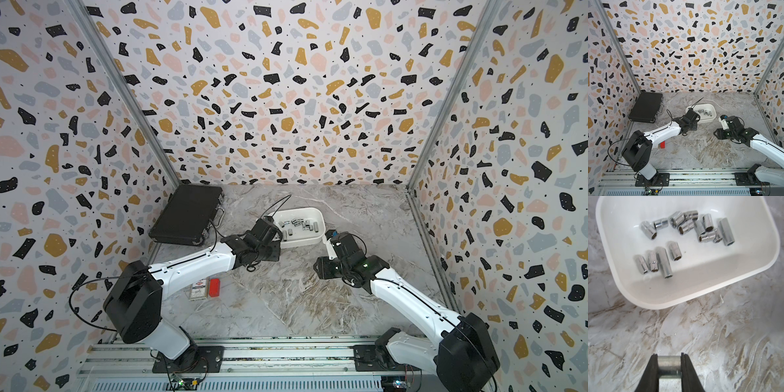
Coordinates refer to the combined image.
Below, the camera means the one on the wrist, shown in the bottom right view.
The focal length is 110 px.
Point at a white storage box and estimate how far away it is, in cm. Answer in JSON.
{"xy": [769, 246], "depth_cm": 16.5}
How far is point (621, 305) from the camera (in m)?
0.184
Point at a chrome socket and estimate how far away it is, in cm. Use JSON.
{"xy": [668, 365], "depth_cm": 8.1}
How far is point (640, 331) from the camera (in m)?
0.183
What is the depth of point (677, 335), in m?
0.191
